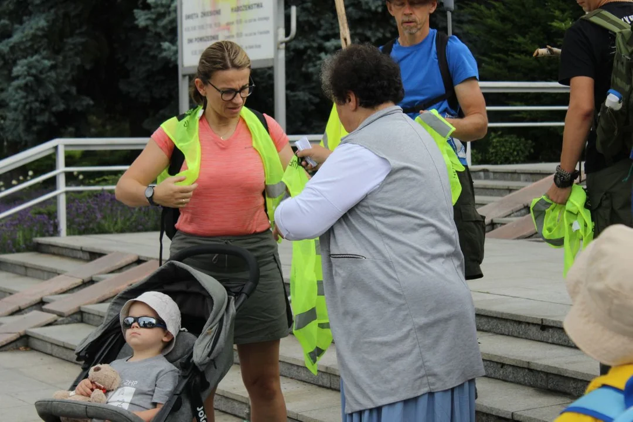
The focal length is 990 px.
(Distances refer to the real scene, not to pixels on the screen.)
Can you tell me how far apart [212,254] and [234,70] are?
0.78 m

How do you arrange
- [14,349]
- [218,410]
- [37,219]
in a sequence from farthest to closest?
[37,219], [14,349], [218,410]

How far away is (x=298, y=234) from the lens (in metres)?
3.28

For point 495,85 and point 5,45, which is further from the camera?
point 5,45

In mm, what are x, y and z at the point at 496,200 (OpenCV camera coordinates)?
(2069, -124, 11398)

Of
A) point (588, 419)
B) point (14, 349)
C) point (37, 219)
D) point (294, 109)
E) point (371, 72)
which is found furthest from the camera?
point (294, 109)

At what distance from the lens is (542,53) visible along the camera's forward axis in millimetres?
4383

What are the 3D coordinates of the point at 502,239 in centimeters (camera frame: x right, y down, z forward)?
(189, 29, 1009)

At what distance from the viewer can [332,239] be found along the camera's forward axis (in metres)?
3.35

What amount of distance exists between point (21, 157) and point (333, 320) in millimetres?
7989

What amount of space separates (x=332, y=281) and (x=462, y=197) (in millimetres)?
1269

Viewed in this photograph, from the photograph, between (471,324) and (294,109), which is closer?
(471,324)

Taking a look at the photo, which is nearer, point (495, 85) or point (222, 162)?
point (222, 162)

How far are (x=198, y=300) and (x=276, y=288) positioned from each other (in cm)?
36

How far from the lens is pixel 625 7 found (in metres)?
4.00

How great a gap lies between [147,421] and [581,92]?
7.03 feet

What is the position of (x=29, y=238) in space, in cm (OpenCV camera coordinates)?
(-321, 31, 1111)

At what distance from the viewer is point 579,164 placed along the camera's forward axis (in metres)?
4.45

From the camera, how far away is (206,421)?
3.89m

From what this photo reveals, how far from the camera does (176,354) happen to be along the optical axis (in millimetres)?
4141

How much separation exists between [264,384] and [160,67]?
16.0 m

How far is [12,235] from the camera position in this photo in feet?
36.6

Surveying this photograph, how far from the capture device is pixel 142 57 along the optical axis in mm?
19938
